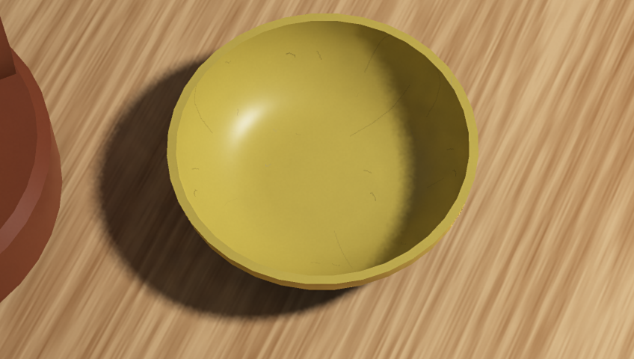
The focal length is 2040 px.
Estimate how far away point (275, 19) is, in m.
0.726
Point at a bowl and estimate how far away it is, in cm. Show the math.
Pixel: (322, 150)
Endpoints: (167, 151), (478, 151)
Size in the image = 478 - 167 = 311 px
Real size ≈ 10.1 cm
Depth = focal length * real size / size in the image = 2040 * 10.1 / 311 = 66.3 cm
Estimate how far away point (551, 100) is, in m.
0.707
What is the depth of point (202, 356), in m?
0.664
